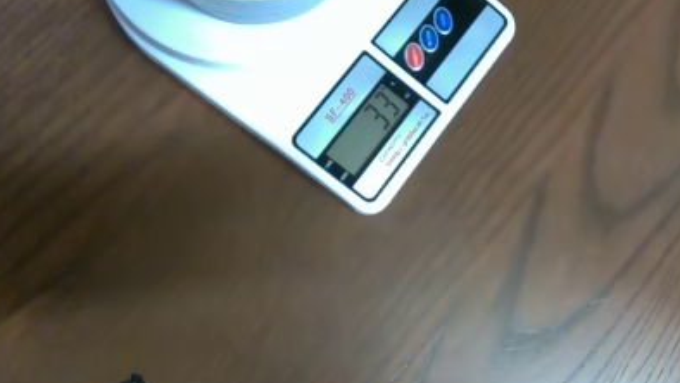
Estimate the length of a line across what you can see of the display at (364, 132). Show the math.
True size ≈ 5.1 cm
Edge pixels: (339, 165), (395, 95)
Size in pixels = √((395 - 339)² + (165 - 95)²) = 90 px
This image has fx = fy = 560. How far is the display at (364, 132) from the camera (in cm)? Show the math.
Depth = focal length × true size / size in pixels = 560 × 5.1 / 90 = 31.7 cm
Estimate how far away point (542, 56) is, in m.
0.35
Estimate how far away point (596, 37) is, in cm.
36.3
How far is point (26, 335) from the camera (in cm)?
28.4
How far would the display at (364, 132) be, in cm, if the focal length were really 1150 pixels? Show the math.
Depth = focal length × true size / size in pixels = 1150 × 5.1 / 90 = 65.2 cm
